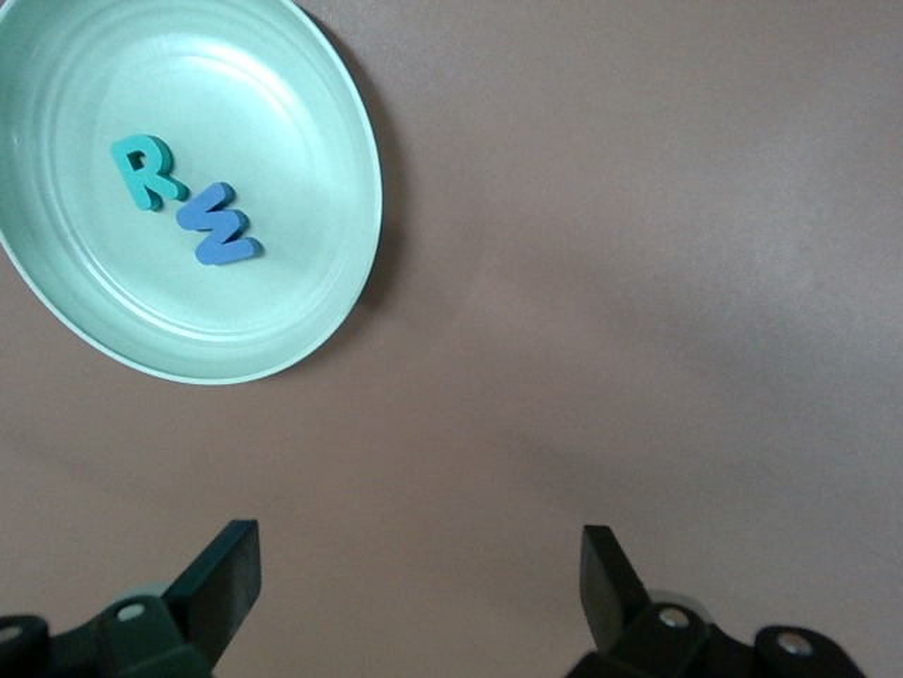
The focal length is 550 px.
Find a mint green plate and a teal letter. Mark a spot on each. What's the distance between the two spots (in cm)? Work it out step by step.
Mint green plate: pixel (236, 81), depth ≈ 25.8 cm
Teal letter: pixel (143, 156), depth ≈ 27.1 cm
Offset across the image ≈ 6.1 cm
Depth offset = 27.1 - 25.8 = 1.3 cm
Straight-line distance = √(offset across the image² + depth offset²) = √(6.1² + 1.3²) = 6.2 cm
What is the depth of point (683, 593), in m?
0.34
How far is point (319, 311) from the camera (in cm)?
28.0
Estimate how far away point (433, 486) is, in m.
0.33
